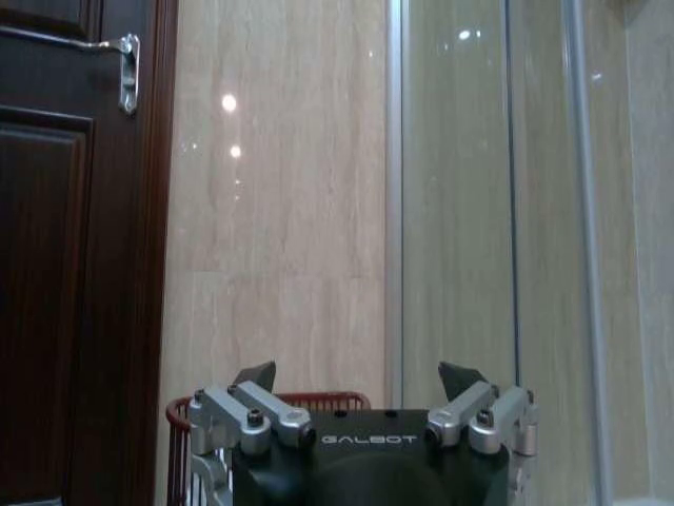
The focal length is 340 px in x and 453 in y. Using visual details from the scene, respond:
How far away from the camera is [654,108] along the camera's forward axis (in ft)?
3.477

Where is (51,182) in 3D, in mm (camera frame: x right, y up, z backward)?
(-659, 128, -768)

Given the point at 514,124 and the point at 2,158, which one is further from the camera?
the point at 2,158

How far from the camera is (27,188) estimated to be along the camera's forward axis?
0.757 meters

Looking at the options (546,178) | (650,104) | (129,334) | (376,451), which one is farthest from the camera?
(650,104)

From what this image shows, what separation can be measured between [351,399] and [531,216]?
47.4 centimetres

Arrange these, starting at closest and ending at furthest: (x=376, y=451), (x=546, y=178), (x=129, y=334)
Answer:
(x=376, y=451) < (x=546, y=178) < (x=129, y=334)

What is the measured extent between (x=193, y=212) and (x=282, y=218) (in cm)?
19.5

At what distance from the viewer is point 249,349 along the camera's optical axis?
0.754 m

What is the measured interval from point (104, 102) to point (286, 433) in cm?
92.6

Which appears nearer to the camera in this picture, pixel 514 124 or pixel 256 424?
pixel 256 424

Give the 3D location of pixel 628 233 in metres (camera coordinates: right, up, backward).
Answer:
(0.879, 0.058, -1.054)

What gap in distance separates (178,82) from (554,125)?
29.03 inches

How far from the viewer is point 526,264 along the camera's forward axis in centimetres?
47.8

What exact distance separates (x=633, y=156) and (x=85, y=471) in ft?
5.405

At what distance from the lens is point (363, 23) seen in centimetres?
89.1

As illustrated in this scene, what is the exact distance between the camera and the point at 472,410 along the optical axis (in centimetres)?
15.1

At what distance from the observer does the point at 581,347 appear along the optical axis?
0.413 metres

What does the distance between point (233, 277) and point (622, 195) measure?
1.173 metres

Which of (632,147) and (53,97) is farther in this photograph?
(632,147)

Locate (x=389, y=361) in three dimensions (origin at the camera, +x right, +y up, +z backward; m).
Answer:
(0.108, -0.177, -0.794)

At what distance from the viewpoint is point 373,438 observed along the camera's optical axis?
0.136 m

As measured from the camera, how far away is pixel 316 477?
0.120m
